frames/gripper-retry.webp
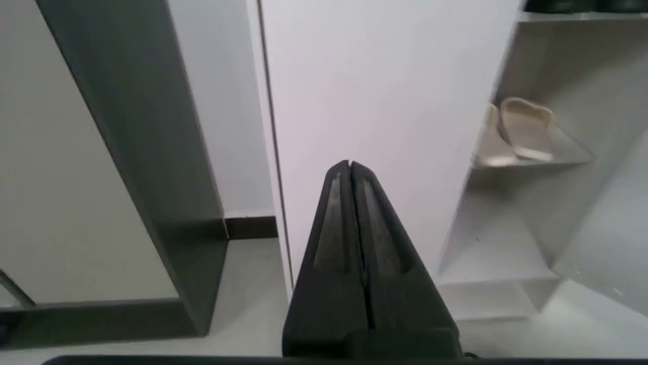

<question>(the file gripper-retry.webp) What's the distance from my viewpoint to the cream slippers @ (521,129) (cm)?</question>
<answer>55.4 centimeters.</answer>
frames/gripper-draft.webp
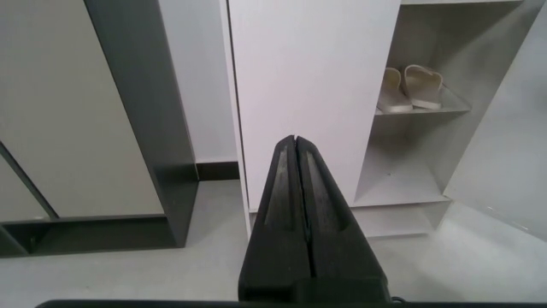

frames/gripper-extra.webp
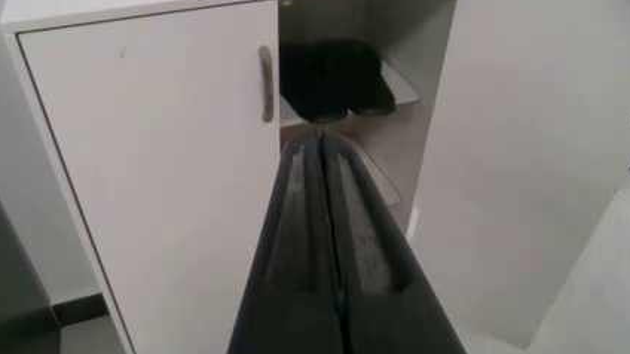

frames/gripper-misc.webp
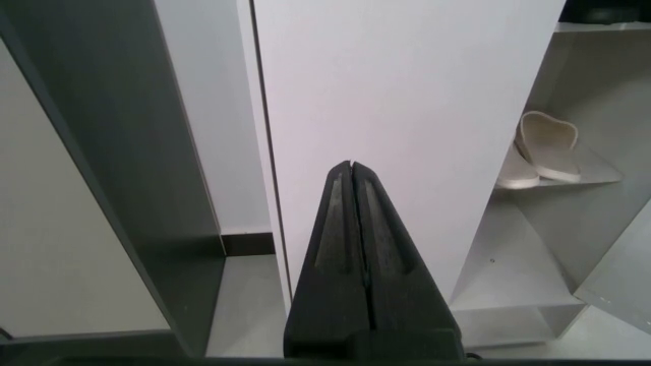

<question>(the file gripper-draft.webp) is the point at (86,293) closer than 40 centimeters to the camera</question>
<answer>No.</answer>
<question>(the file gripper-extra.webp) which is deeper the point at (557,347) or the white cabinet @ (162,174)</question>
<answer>The point at (557,347).</answer>
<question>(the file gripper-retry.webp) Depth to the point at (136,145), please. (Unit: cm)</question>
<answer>43.2 centimeters.</answer>
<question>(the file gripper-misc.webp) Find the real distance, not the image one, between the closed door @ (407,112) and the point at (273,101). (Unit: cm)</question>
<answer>12.3 centimeters.</answer>
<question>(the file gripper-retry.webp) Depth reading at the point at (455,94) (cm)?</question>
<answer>36.8 centimeters.</answer>
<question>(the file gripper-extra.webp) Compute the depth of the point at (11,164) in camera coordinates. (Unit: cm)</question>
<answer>77.3 centimeters.</answer>
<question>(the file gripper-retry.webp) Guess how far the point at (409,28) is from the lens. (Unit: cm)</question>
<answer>32.1 centimeters.</answer>
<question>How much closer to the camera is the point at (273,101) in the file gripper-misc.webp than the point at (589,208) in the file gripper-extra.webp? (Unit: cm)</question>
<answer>38.7 centimeters.</answer>
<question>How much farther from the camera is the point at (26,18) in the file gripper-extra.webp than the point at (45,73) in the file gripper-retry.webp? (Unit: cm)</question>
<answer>7.4 centimeters.</answer>
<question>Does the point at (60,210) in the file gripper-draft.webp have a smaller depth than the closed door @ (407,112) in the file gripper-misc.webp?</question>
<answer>No.</answer>
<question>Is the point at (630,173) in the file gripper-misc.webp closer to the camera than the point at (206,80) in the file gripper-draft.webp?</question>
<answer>Yes.</answer>
